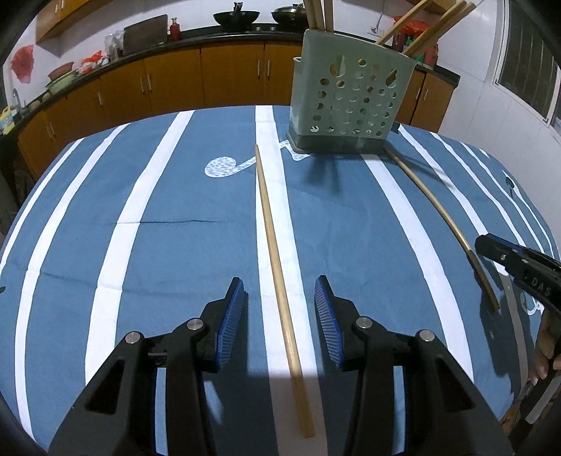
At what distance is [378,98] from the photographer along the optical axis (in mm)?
195

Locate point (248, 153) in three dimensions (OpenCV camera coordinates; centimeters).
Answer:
(-3.6, -8.5, 23.6)

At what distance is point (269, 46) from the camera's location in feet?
3.09

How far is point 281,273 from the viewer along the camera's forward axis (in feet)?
0.47

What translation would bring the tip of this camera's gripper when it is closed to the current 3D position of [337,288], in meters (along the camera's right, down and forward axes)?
(0.040, 0.007, 0.011)

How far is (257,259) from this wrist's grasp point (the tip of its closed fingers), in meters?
0.03

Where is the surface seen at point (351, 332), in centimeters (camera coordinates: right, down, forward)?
(2.9, 4.2, 7.6)

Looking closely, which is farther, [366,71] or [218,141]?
[218,141]

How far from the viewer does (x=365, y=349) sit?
0.218 feet

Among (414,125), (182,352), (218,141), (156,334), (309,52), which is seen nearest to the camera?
(182,352)

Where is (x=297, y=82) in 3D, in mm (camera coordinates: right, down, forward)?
(19, -159, 198)

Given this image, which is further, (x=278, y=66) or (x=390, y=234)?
(x=278, y=66)

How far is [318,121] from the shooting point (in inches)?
8.49

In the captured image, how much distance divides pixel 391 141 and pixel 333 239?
24.1 centimetres

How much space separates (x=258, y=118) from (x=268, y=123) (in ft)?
0.08

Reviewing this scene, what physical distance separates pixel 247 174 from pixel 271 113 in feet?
0.55

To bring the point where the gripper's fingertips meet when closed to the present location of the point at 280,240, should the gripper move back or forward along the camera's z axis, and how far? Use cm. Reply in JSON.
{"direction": "forward", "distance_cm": 3.3}

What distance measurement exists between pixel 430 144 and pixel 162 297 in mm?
480

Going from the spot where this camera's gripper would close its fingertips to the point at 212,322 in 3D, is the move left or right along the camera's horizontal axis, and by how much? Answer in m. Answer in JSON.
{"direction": "left", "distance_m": 0.028}

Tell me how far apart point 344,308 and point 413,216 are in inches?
6.12

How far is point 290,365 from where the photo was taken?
0.352 feet

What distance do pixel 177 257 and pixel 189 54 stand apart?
1.37 m

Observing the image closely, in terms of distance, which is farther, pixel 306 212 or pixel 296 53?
pixel 296 53

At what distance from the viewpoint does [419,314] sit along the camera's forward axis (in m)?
0.13

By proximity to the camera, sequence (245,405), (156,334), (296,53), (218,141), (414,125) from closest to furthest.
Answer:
(245,405) → (156,334) → (218,141) → (296,53) → (414,125)

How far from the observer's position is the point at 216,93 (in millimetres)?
1146

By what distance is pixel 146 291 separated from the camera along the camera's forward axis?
12.7 centimetres
